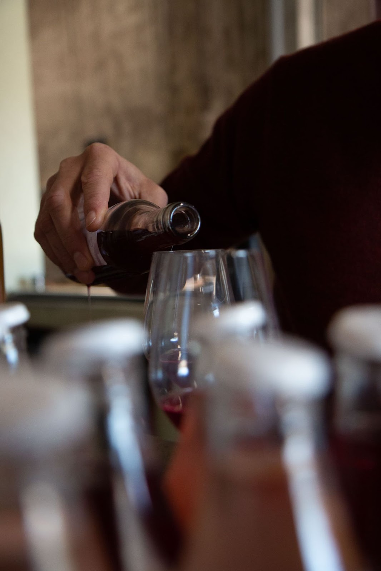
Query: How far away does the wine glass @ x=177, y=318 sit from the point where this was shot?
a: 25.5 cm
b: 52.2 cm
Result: b
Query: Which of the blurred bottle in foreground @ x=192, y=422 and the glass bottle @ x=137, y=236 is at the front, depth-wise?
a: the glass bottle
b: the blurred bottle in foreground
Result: b
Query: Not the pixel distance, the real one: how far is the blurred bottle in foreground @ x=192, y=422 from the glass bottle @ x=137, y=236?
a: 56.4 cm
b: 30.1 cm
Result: b
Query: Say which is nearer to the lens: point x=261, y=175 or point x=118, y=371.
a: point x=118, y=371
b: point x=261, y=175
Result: a
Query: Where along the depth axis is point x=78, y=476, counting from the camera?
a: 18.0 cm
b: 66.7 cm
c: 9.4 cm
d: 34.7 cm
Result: d
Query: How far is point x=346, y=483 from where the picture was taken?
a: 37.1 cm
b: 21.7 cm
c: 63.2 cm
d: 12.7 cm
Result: a
